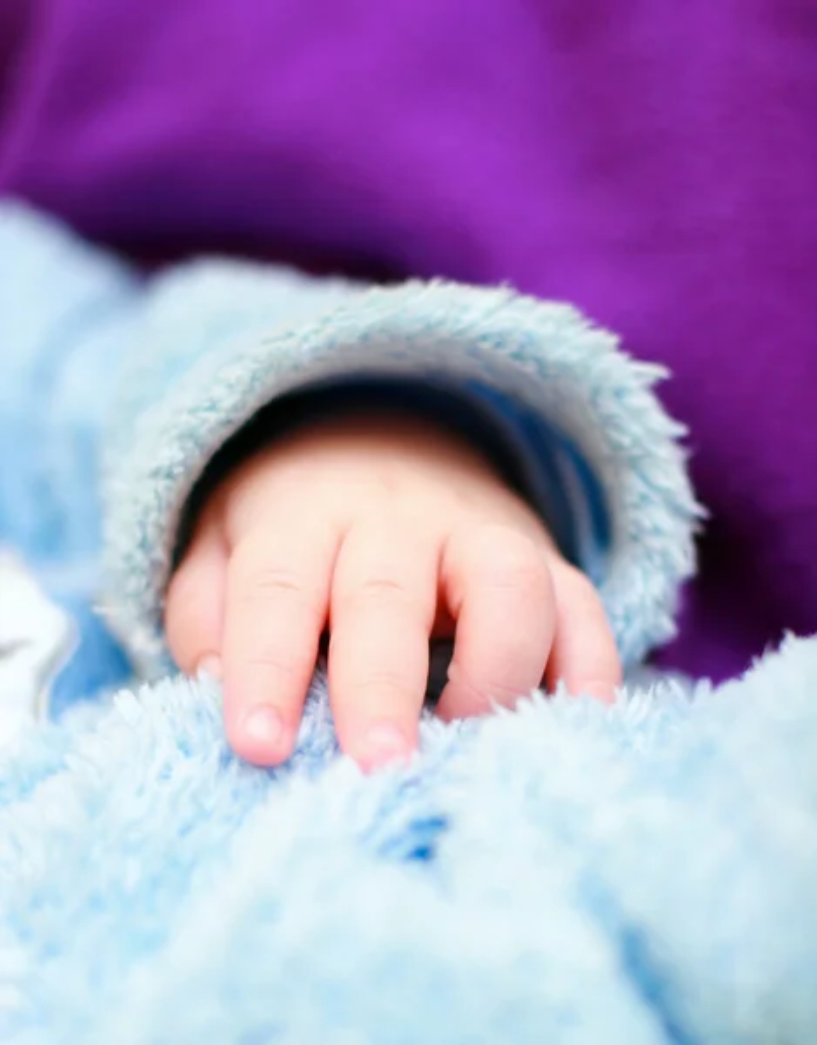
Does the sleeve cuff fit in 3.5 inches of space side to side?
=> yes
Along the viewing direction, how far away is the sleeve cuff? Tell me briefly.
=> Looks like 8.2 inches.
